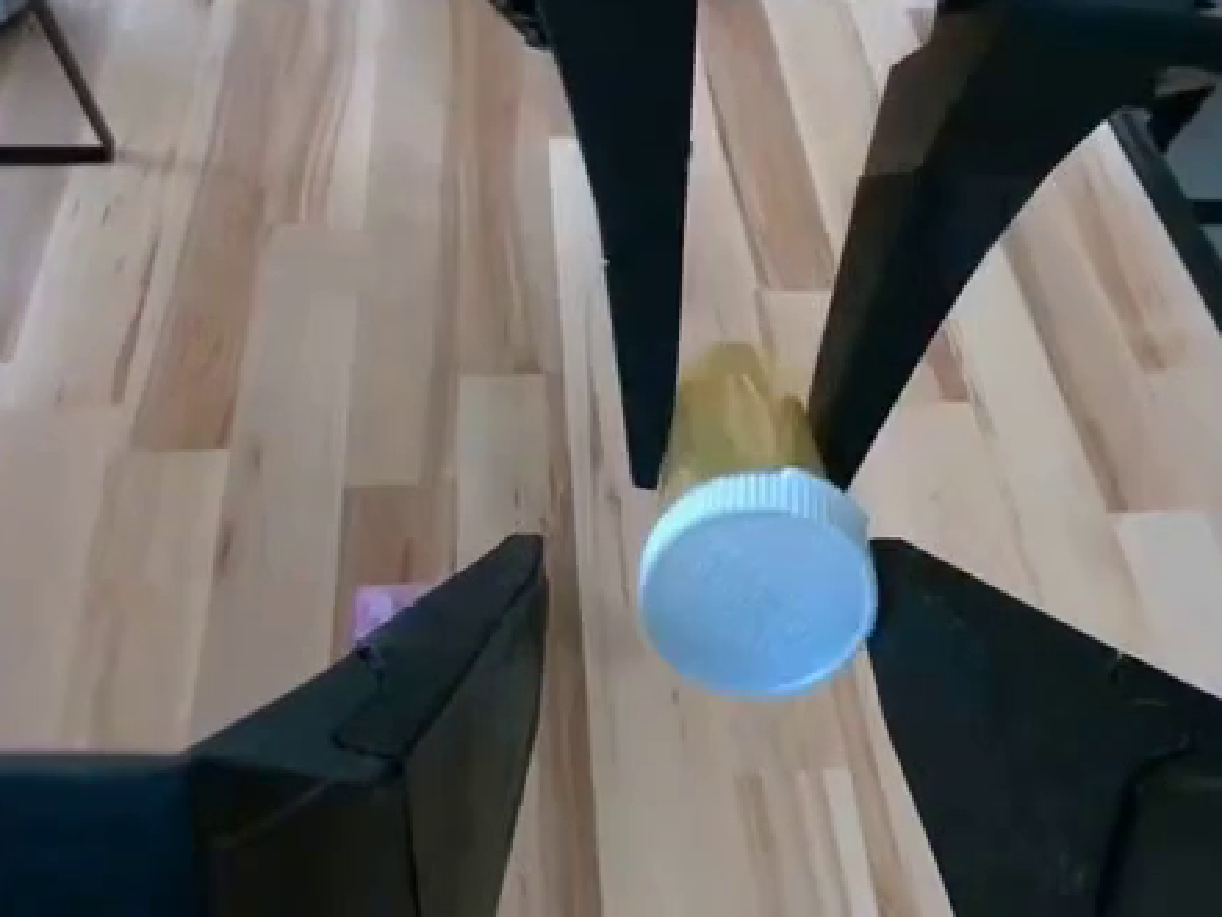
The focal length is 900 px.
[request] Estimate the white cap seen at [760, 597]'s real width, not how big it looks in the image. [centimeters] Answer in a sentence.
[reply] My estimate is 2.6 cm.
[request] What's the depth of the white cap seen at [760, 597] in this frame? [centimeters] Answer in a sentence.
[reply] The white cap seen at [760, 597] sits about 9.9 cm away.
